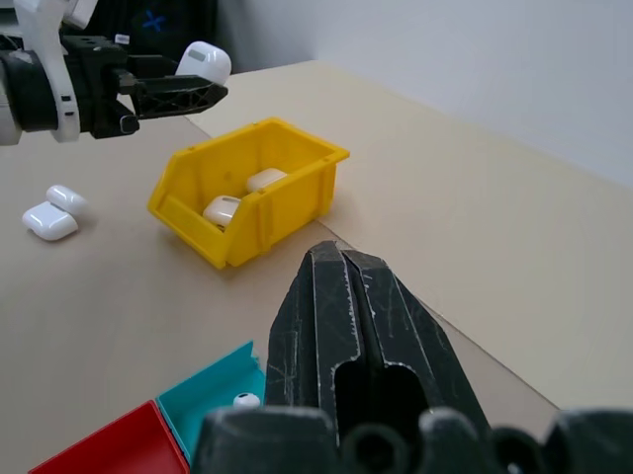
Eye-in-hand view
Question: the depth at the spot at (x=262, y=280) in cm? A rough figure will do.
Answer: Maybe 36 cm.

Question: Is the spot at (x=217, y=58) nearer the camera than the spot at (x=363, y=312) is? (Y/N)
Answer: N.

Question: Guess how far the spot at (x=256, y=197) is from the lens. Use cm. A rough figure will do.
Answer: Looks like 34 cm.

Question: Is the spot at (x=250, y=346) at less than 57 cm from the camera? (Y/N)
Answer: Y.

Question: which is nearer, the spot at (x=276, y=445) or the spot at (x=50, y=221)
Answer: The spot at (x=276, y=445) is closer.

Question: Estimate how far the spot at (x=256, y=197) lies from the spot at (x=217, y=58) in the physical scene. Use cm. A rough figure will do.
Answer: I'd say 11 cm.

